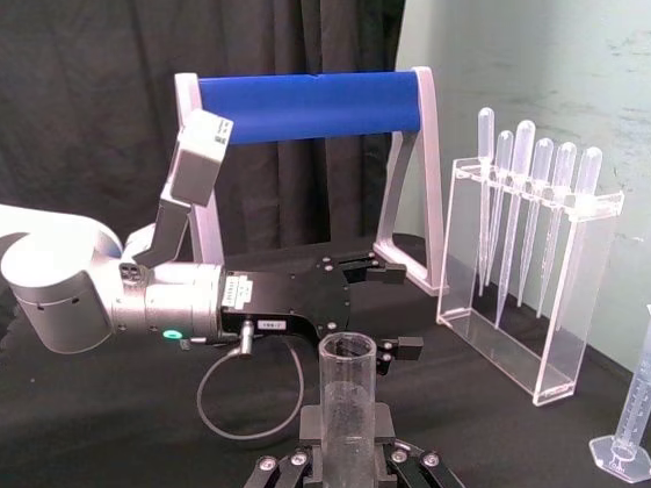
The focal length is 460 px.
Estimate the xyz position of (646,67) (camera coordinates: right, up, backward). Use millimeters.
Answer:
(456, 250, -659)

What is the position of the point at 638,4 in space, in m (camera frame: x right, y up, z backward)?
(0.442, 0.339, -0.660)

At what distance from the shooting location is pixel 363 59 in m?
0.796

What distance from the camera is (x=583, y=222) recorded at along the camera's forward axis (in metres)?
0.344

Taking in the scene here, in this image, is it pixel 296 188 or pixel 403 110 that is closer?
pixel 403 110

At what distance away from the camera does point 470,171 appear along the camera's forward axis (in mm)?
459

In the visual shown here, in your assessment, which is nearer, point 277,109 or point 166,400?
point 166,400

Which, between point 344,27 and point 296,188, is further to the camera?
point 296,188

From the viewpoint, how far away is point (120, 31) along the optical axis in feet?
3.161

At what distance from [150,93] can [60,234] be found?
2.660 ft

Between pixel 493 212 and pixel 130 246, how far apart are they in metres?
0.343

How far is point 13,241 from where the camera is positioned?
0.330 m

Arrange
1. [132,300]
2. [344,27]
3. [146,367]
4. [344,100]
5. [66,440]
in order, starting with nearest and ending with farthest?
[132,300], [66,440], [146,367], [344,100], [344,27]

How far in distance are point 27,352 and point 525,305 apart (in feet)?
1.870

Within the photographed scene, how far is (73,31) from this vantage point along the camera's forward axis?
93.8 centimetres

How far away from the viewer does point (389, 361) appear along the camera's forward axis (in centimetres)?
31.3

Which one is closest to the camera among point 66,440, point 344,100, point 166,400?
point 66,440

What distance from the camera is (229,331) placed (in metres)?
0.341

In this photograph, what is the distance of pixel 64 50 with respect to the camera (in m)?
0.944

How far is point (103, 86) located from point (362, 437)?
3.473ft

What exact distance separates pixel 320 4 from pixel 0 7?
0.636 meters

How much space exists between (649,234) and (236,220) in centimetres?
81.7

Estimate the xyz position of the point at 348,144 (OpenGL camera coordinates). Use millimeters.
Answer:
(42, 179, -833)
